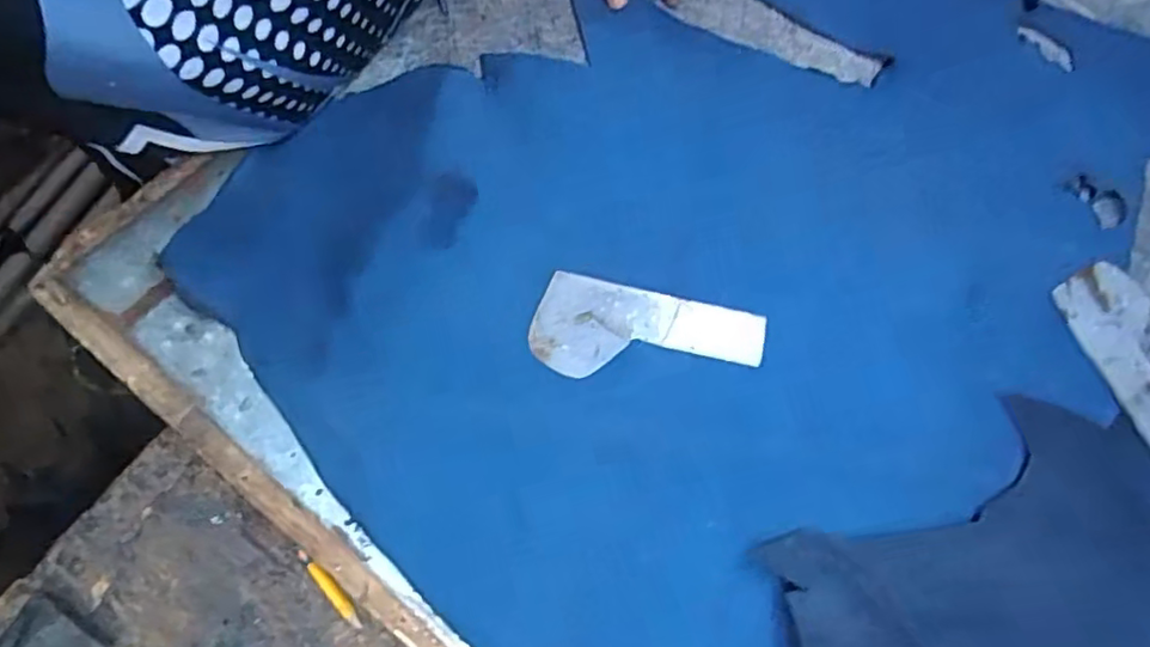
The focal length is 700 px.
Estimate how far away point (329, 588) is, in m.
0.400
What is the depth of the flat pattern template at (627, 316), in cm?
43.5
